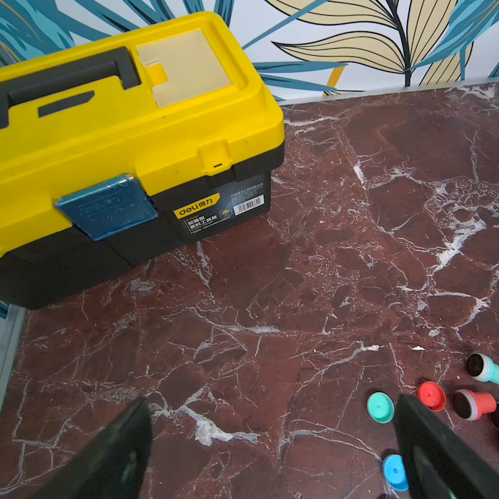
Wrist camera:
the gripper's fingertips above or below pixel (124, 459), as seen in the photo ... Above
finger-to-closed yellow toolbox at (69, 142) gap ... 24.7 centimeters
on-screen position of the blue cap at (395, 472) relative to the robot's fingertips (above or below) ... Below
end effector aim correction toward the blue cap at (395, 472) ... Right by 11.9 centimeters, then down by 21.8 centimeters
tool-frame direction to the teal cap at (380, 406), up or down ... Down
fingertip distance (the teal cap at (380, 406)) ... 25.5 centimeters
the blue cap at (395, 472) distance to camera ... 27.3 centimeters
